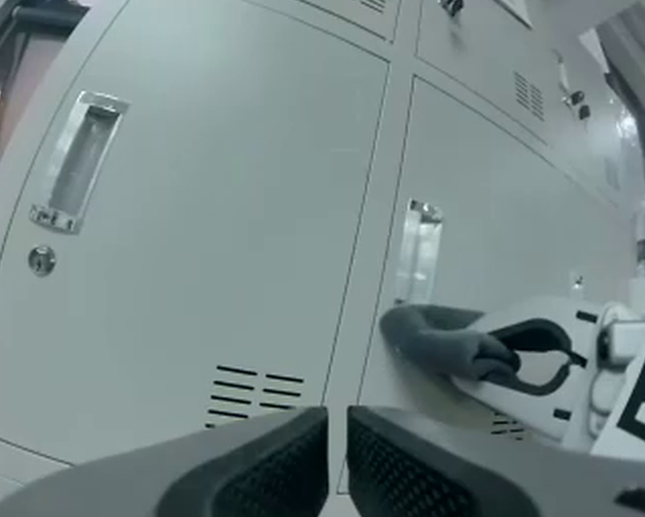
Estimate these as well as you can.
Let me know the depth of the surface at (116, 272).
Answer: 18.9 centimetres, roughly.
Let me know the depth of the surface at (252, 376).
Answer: 21.3 centimetres, roughly.
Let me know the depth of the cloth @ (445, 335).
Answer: 20.5 centimetres, roughly.
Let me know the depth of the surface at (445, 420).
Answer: 26.6 centimetres, roughly.
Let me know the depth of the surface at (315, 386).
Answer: 22.8 centimetres, roughly.
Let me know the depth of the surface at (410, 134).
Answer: 28.3 centimetres, roughly.
